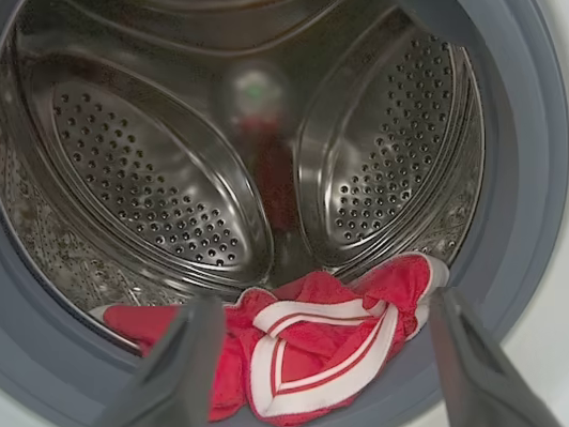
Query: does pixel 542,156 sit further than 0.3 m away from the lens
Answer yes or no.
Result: No
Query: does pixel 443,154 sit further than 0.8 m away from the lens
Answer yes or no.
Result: No
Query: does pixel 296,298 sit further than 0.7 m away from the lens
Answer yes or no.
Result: No
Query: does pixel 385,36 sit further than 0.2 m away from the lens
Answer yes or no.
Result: Yes
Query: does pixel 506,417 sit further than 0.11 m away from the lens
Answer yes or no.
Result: No
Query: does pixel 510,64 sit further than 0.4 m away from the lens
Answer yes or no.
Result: No
